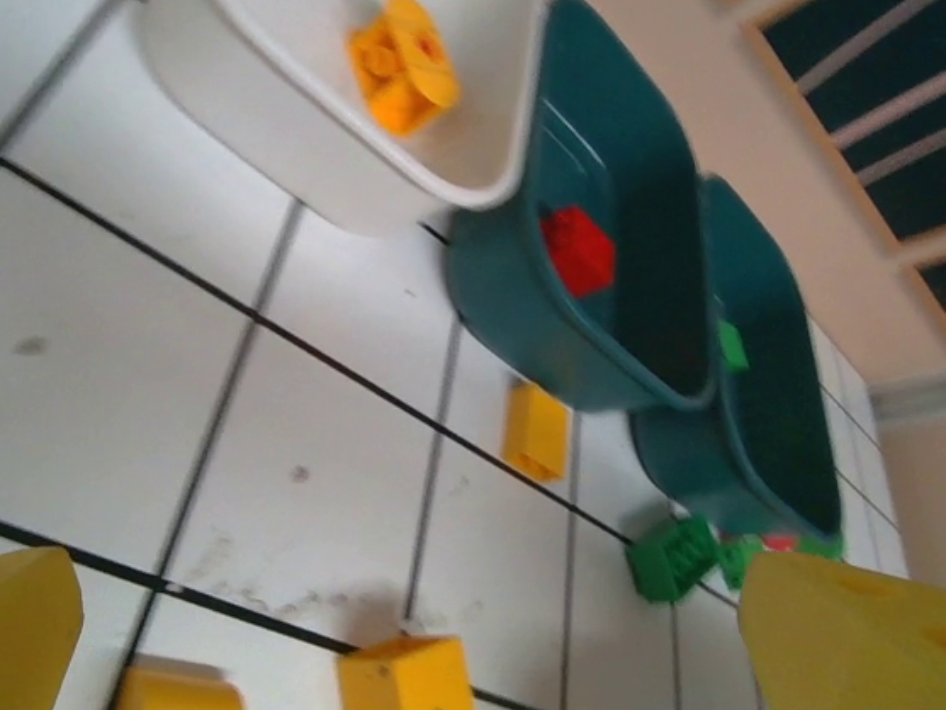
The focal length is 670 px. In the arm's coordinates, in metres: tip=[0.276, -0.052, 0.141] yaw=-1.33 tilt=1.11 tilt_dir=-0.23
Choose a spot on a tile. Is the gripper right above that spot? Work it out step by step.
Tile: at (41, 372)
Going straight down, the gripper lands at: (76, 623)
Error right in the image ≈ -0.025 m
Error up in the image ≈ 0.067 m
Image right, in the arm's axes = (cos(yaw), sin(yaw)) = (cos(-1.33), sin(-1.33)) = (0.238, -0.971)
Image up, in the arm's axes = (-sin(yaw), cos(yaw)) = (0.971, 0.238)
Move = error right × image right + error up × image up = -0.025 × (0.238, -0.971) + 0.067 × (0.971, 0.238) = (0.059, 0.040) m
New position = tip + move = (0.276, -0.052) + (0.059, 0.040) = (0.335, -0.012) m
Distance to move = √(0.059² + 0.040²) = 0.071 m
Lined up (within 0.02 m)? 0.071 ≥ 0.02, so no
